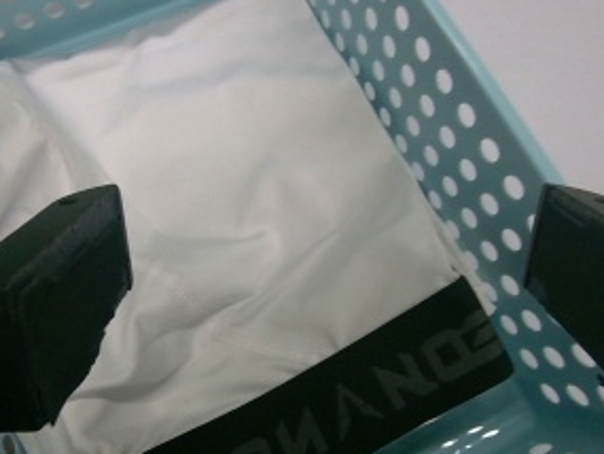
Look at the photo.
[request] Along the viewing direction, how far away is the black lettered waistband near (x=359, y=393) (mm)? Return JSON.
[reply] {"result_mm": 196}
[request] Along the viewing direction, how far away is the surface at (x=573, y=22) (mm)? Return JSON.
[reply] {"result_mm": 268}
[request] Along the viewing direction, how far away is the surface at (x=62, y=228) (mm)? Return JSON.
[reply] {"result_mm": 73}
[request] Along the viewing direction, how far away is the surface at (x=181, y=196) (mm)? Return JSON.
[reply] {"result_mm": 217}
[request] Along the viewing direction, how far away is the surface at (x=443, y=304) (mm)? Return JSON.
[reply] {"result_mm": 207}
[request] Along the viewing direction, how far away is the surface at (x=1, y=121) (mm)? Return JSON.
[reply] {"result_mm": 205}
